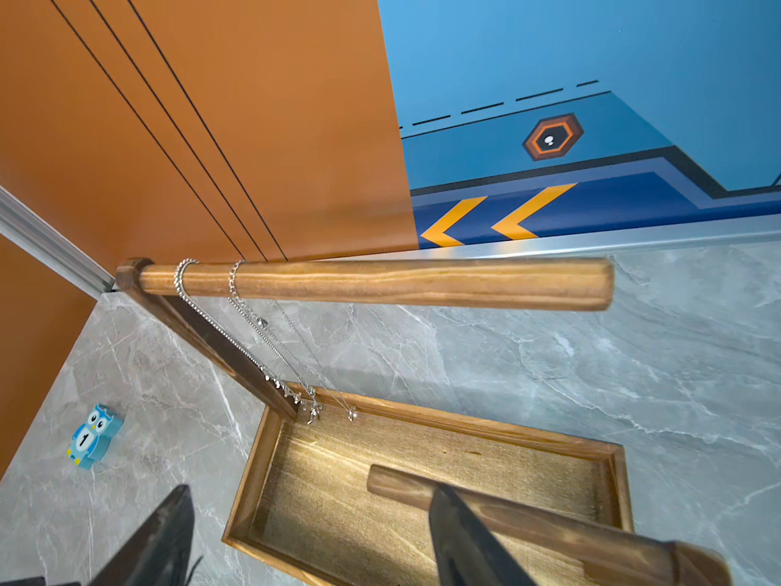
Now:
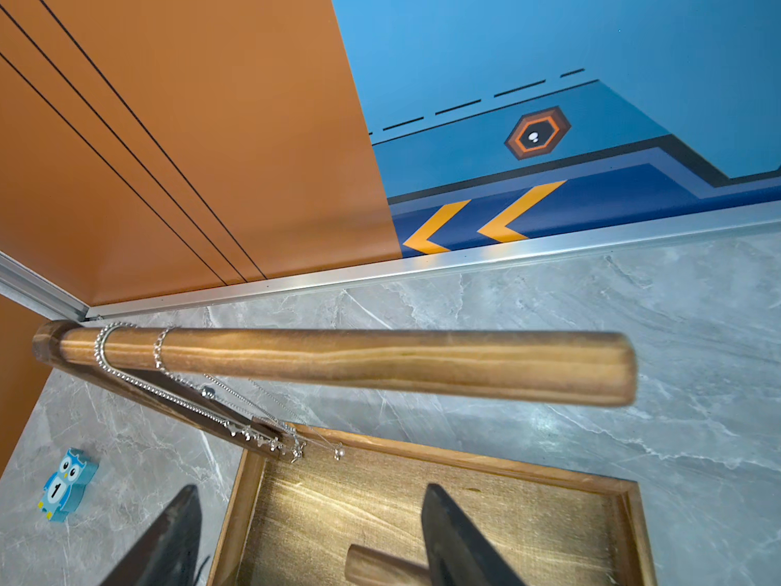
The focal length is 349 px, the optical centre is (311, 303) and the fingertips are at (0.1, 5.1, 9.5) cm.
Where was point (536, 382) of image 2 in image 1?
[540, 290]
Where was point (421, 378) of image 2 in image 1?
[453, 290]
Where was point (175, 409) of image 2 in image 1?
[218, 352]
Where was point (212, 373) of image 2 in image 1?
[277, 297]
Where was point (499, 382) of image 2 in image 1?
[513, 291]
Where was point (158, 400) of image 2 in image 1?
[206, 341]
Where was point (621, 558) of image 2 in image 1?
[604, 514]
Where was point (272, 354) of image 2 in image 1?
[332, 276]
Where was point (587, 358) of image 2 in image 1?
[579, 271]
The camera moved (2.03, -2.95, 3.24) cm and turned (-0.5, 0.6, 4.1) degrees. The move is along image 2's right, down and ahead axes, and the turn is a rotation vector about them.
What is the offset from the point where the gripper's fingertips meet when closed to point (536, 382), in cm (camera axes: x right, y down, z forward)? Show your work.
Same point in image 1: (540, 290)
Lens distortion: small
With the camera's turn undone = (540, 290) rotated by (0.5, -0.6, -4.1) degrees = (533, 271)
Disparity in y = 271 - 382 = -111 px
Pixels from centre = 271 - 303 = -32 px
Depth = (focal length × move down - pixels from centre × move ahead) / disparity = (349 × (-2.95) - (-32) × 3.24) / (-111) = (-1029.55 - (-103.68)) / (-111) = -925.87 / (-111) = 8.3 cm
Right of the camera = (x - centre x) × depth / focal length = (536 - 311) × 8.3 / 349 = 5.4 cm
Down from the camera = (y - centre y) × depth / focal length = (382 - 303) × 8.3 / 349 = 1.9 cm
Offset = (right, down, depth) - fingertips = (5.4, 1.9, 8.3) - (0.1, 5.1, 9.5) = (5.3, -3.2, -1.2) cm
Between the fingers? no
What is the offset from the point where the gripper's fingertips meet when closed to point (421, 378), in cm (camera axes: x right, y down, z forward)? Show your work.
Same point in image 1: (453, 290)
Lens distortion: small
With the camera's turn undone = (453, 290) rotated by (0.5, -0.6, -4.1) degrees = (447, 277)
Disparity in y = 277 - 378 = -101 px
Pixels from centre = 277 - 303 = -26 px
Depth = (focal length × move down - pixels from centre × move ahead) / disparity = (349 × (-2.95) - (-26) × 3.24) / (-101) = (-1029.55 - (-84.24)) / (-101) = -945.31 / (-101) = 9.4 cm
Right of the camera = (x - centre x) × depth / focal length = (421 - 311) × 9.4 / 349 = 3.0 cm
Down from the camera = (y - centre y) × depth / focal length = (378 - 303) × 9.4 / 349 = 2.0 cm
Offset = (right, down, depth) - fingertips = (3.0, 2.0, 9.4) - (0.1, 5.1, 9.5) = (2.9, -3.1, -0.1) cm
Between the fingers? no
